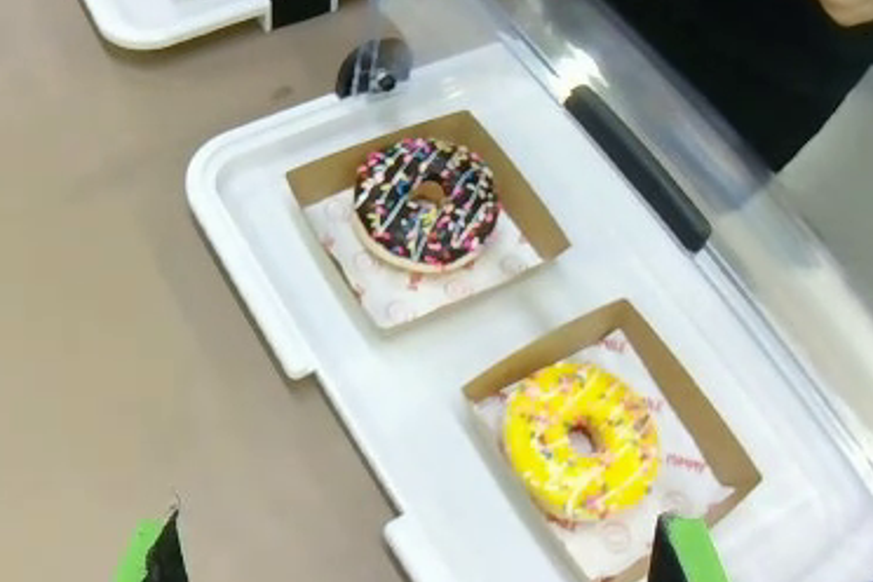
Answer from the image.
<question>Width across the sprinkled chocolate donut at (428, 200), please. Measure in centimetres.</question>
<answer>Close to 9.0 cm.</answer>
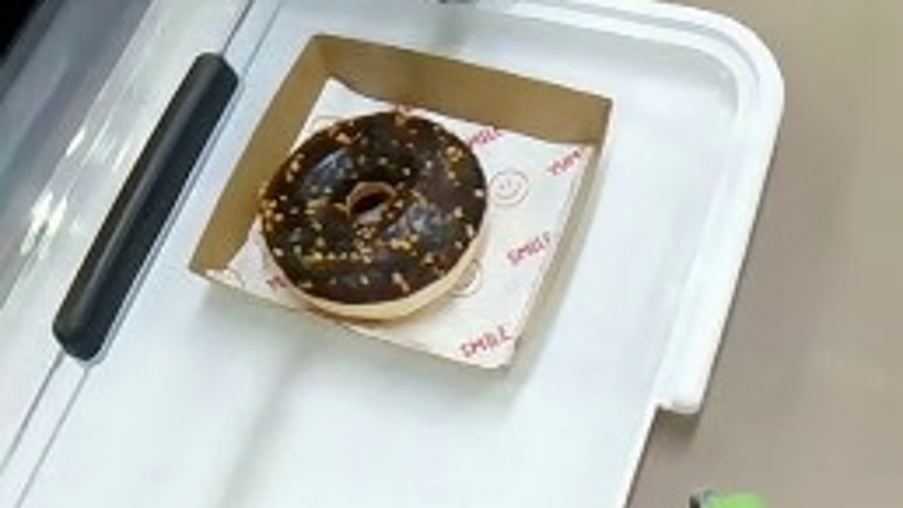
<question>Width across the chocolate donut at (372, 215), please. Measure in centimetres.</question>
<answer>Close to 9.2 cm.</answer>
